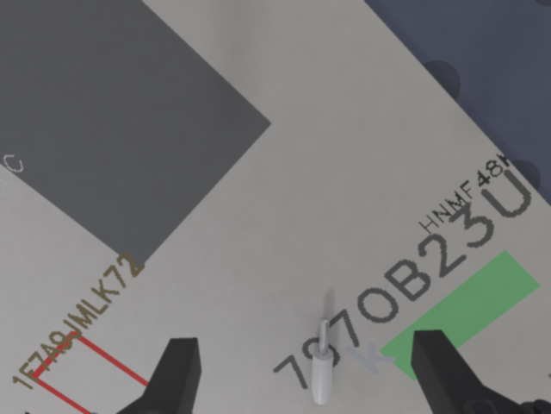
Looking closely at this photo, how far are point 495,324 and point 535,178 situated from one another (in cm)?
6.5

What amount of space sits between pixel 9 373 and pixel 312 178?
0.553 feet

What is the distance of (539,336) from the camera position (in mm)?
172

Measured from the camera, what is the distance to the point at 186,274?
16.7 centimetres

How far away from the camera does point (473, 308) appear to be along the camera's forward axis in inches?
6.64

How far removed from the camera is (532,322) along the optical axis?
17.0cm

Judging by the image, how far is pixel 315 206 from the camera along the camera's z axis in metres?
0.155

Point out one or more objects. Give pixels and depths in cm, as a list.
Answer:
- plug [322,365]: 16.9 cm

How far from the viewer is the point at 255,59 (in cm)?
13.8

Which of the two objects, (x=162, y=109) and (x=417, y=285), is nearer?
(x=162, y=109)

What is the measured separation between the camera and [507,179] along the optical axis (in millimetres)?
150

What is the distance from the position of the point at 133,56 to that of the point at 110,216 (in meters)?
0.062

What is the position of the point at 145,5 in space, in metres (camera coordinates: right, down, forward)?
(-0.044, -0.068, 0.133)

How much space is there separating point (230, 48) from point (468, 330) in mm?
152

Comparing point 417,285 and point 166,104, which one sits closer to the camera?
point 166,104

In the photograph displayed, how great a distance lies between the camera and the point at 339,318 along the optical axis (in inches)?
6.76

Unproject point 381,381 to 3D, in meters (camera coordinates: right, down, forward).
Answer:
(0.049, 0.080, 0.182)
